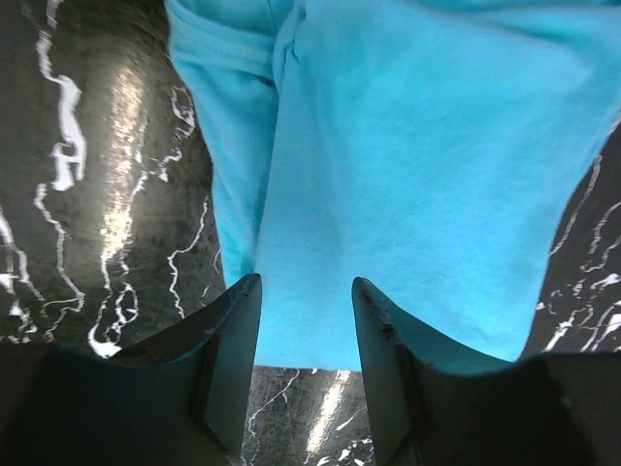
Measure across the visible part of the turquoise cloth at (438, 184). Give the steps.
Actual size ≈ 19.0 cm
Edge pixels: (213, 184), (575, 184)
Size in pixels = 575 - 213 = 362 px
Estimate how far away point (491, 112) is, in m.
0.18
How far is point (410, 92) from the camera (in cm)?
16.8
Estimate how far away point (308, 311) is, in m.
0.19
